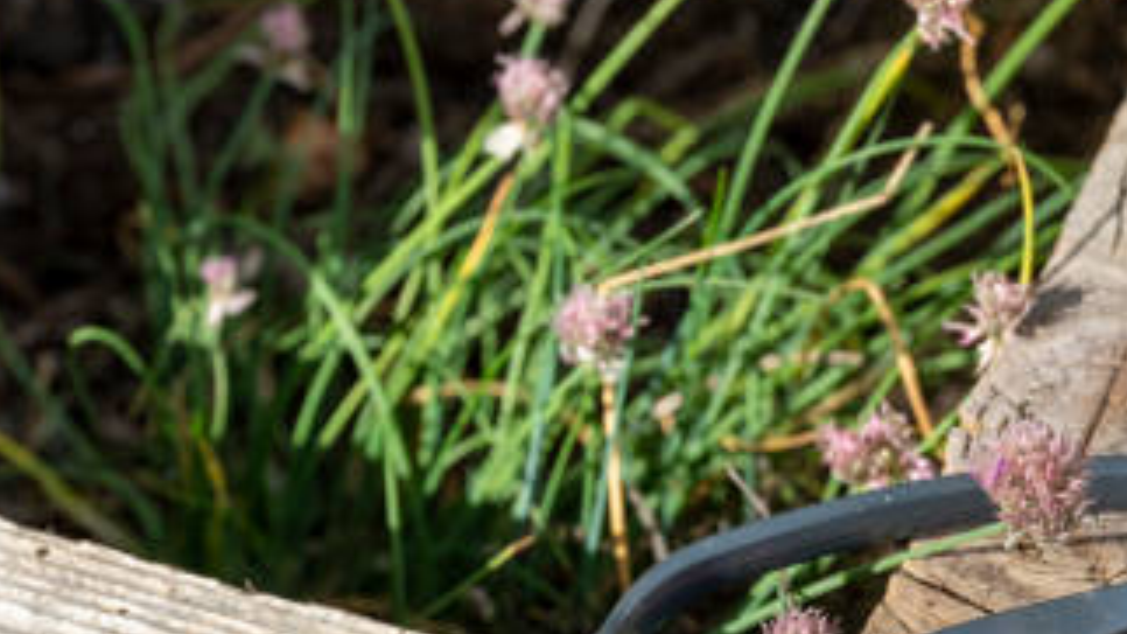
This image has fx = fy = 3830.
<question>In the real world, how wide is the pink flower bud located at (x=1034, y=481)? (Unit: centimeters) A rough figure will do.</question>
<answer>2 cm.</answer>
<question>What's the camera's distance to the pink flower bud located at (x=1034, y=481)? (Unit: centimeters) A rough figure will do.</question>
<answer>65 cm.</answer>
